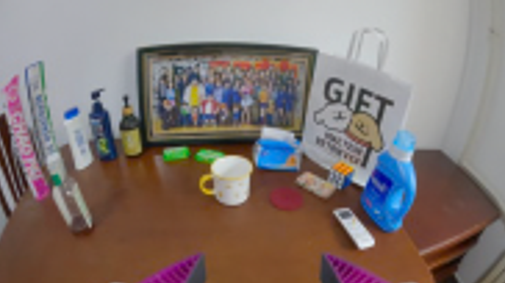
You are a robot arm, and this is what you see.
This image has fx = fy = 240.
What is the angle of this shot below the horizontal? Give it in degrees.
roughly 29°
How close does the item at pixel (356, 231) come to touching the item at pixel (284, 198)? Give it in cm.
roughly 8 centimeters
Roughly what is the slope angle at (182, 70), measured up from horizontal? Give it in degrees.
roughly 78°
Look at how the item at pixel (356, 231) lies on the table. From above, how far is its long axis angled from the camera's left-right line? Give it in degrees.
roughly 73°
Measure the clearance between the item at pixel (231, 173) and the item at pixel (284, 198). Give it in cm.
roughly 6 centimeters
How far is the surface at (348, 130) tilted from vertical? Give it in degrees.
roughly 2°
